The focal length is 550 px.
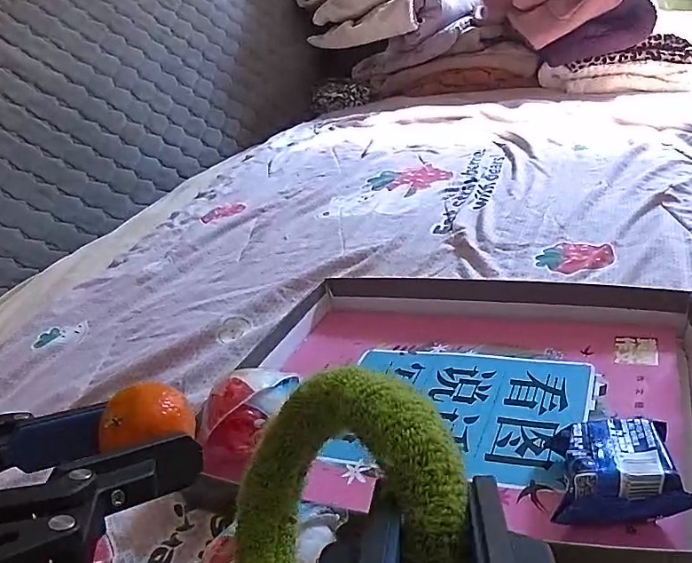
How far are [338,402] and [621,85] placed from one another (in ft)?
3.954

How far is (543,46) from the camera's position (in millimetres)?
1090

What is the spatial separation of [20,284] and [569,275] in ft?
2.528

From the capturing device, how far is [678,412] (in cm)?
26.8

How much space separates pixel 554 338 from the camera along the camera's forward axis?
36.4 centimetres

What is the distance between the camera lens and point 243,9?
49.43 inches

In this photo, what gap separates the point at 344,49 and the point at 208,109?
46.1 centimetres

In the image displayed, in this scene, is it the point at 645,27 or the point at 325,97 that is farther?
the point at 325,97

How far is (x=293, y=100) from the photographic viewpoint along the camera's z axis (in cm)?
138.2

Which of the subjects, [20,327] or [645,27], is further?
[645,27]

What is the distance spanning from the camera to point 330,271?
53.5 centimetres

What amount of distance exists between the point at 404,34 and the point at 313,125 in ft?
1.205

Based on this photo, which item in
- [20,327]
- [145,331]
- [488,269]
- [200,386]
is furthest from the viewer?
[20,327]

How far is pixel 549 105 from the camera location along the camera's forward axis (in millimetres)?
902

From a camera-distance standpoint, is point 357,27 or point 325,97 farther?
point 325,97

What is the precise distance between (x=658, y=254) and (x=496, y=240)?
159 millimetres

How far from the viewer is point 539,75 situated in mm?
1181

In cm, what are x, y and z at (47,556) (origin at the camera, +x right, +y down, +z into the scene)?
(-6.9, 5.6, 9.6)

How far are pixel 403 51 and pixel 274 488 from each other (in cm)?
134.9

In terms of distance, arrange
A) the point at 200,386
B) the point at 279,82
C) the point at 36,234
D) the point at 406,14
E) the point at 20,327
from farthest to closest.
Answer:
the point at 279,82 → the point at 406,14 → the point at 36,234 → the point at 20,327 → the point at 200,386

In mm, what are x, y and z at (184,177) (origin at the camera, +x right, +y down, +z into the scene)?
(-335, -219, 1082)

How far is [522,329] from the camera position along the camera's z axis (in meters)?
0.385

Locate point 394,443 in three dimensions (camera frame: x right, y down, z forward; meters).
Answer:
(0.010, 0.033, 0.109)
